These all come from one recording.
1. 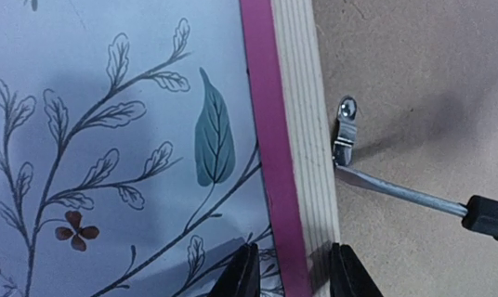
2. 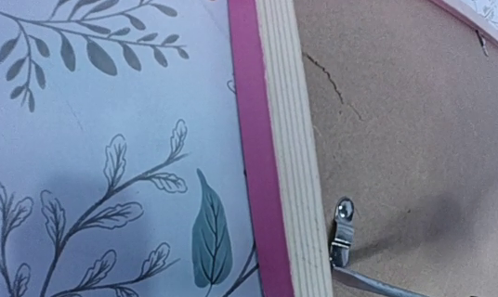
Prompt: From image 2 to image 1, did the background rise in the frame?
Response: yes

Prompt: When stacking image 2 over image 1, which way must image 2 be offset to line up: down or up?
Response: up

